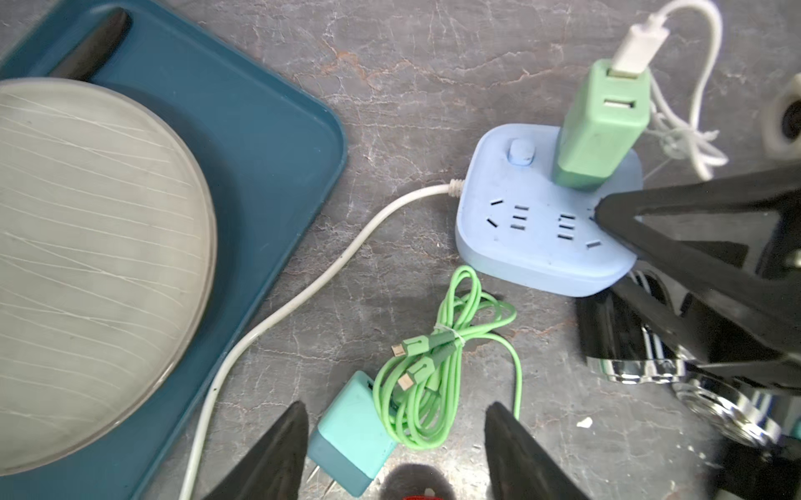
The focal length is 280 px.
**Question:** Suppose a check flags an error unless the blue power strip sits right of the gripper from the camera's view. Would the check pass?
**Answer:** Yes.

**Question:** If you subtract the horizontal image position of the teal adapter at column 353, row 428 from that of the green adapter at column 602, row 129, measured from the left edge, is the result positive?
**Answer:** Yes.

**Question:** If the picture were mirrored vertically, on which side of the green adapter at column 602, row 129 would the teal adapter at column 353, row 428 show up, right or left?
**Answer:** Left.

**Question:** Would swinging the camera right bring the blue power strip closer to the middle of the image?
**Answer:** Yes.

